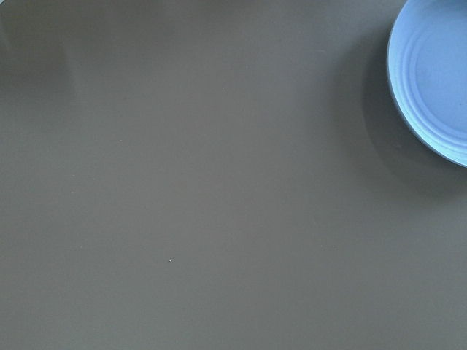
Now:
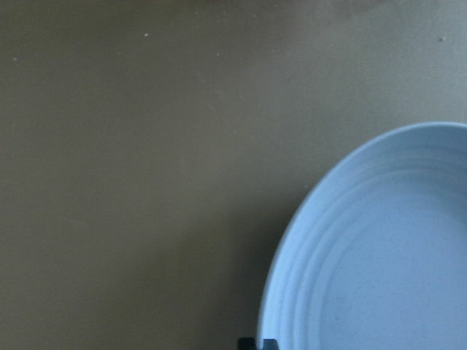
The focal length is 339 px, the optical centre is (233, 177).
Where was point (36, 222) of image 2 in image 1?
[305, 52]
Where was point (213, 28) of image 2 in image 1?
out of view
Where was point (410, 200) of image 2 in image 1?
out of view
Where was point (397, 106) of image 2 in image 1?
out of view
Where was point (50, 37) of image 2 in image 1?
out of view
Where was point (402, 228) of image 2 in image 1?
out of view
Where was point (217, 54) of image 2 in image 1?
out of view
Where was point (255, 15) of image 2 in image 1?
out of view
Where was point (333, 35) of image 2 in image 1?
out of view
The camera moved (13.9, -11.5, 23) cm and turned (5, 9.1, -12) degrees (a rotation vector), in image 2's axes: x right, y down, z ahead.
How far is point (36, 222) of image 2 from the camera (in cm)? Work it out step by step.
Same point in image 1: (305, 52)
Lens distortion: small
With the camera's turn undone = (305, 52) rotated by (-5, -9.1, 12) degrees = (269, 98)
Shift in x = 269 - 36 = 233 px
Pixels from centre = 269 - 233 = 36 px
Depth = (focal length × move right - pixels from centre × move ahead) / shift = (339 × 13.9 - 36 × 23) / 233 = (4712.1 - 828) / 233 = 3884.1 / 233 = 16.7 cm
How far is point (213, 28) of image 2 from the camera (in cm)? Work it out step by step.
Same point in image 1: out of view, so can't triangulate
Estimated depth ≈ 19.9 cm
